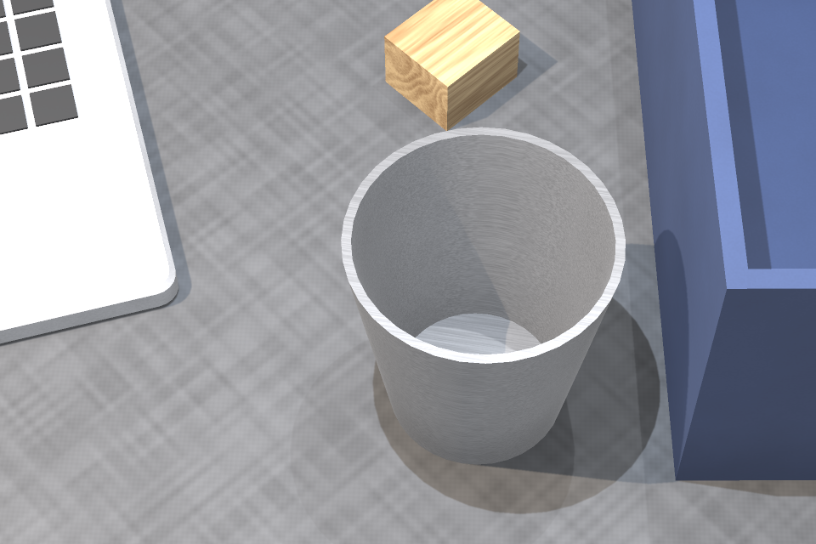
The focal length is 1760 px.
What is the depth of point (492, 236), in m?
0.59
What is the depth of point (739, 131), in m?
0.67
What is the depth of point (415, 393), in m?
0.55
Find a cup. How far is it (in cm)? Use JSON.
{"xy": [481, 284], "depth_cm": 61.0}
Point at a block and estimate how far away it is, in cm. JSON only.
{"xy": [451, 58], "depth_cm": 65.5}
